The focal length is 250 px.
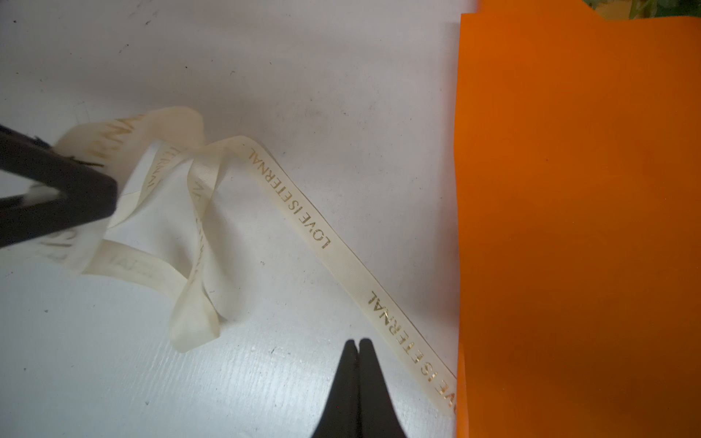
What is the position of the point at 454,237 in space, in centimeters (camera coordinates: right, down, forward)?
(8.2, 1.9, 20.9)

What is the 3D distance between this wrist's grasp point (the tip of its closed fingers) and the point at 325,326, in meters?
0.114

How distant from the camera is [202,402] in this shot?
0.634ft

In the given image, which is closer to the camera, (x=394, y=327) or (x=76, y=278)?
(x=394, y=327)

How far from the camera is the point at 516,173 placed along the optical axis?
0.641ft

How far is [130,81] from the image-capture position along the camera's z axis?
26.2 cm

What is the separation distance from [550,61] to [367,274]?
230 mm

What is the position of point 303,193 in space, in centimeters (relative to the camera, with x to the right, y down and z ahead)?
(-4.9, -1.7, 22.4)

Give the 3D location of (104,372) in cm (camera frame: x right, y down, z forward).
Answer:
(-20.9, 12.3, 20.2)

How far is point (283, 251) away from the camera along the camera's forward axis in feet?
0.702

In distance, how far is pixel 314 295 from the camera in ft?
0.673

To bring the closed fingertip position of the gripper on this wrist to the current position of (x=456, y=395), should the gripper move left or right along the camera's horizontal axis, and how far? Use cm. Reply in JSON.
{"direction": "right", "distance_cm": 7.6}

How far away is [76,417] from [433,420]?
0.926 feet

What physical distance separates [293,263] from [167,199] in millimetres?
137

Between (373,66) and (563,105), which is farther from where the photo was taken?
(373,66)

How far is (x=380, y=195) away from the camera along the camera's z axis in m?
0.220

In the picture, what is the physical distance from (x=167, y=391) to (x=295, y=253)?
143 millimetres

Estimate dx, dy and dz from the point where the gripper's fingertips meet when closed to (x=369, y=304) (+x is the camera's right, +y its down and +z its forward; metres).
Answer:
(0.011, 0.020, 0.108)

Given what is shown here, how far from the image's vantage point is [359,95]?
0.243 metres

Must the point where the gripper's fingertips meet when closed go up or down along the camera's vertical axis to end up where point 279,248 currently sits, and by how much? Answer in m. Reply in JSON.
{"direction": "up", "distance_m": 0.022}

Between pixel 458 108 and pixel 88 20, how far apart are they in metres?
0.425

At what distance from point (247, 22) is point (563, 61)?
12.30 inches

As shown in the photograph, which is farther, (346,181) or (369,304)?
(346,181)

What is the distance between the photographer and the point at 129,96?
258 millimetres

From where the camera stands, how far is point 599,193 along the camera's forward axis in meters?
0.188
